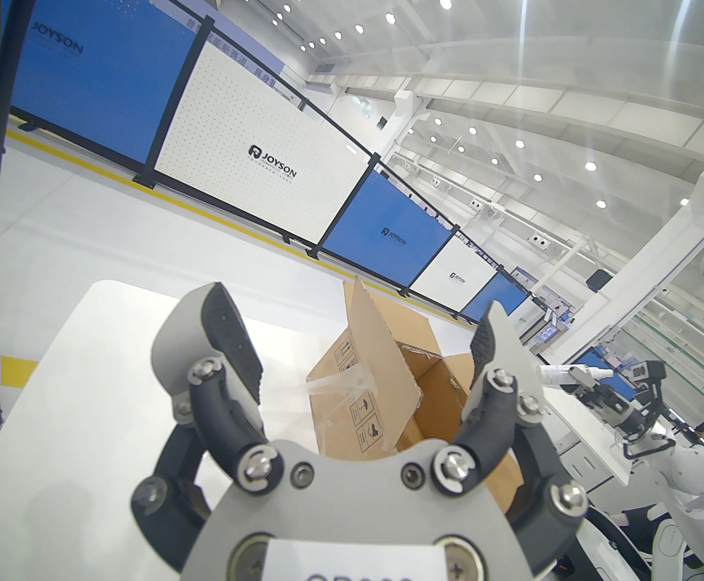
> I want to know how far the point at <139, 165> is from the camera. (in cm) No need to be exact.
about 180 cm
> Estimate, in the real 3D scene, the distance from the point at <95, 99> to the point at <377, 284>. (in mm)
about 2925 mm
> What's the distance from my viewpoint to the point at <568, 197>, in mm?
about 8051 mm
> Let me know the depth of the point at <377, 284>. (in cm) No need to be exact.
about 340 cm
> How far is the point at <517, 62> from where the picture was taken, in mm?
about 6951 mm
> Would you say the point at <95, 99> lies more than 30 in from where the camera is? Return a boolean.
true
